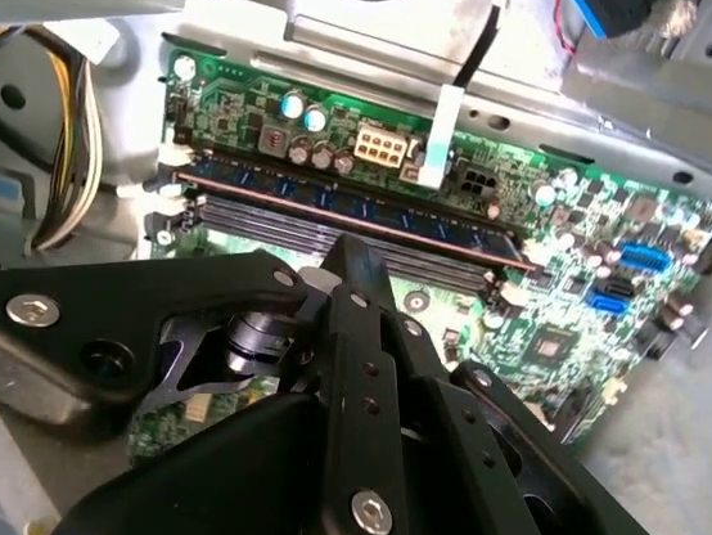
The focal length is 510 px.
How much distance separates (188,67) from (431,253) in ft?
0.400

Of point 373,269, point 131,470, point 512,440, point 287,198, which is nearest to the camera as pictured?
point 131,470

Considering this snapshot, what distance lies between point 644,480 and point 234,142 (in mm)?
241

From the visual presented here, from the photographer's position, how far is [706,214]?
21.9cm

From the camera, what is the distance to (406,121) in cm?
20.0

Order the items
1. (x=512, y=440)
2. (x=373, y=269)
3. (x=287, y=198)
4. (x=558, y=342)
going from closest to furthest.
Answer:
(x=512, y=440) < (x=373, y=269) < (x=287, y=198) < (x=558, y=342)

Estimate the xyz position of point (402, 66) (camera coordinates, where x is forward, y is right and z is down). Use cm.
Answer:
(20.4, 1.9, -8.0)

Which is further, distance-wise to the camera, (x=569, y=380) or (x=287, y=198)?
(x=569, y=380)

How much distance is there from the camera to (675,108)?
136mm

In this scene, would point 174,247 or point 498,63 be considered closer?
point 498,63

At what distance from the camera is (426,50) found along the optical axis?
202 mm

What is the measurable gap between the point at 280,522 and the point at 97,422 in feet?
0.088

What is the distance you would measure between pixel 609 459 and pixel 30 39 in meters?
0.328

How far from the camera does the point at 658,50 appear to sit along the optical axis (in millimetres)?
147

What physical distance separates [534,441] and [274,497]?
0.058 metres

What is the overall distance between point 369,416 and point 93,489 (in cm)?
3.9

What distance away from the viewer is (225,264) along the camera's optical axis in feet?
0.344

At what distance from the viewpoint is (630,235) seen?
224mm

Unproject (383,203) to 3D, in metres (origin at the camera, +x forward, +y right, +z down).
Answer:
(0.203, 0.011, -0.025)

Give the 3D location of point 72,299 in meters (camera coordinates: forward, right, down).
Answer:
(0.074, -0.042, 0.005)

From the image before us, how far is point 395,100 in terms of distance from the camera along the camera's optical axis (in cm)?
20.5

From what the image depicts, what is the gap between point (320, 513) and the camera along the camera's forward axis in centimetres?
6.0

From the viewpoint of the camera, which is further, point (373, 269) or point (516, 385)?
point (516, 385)
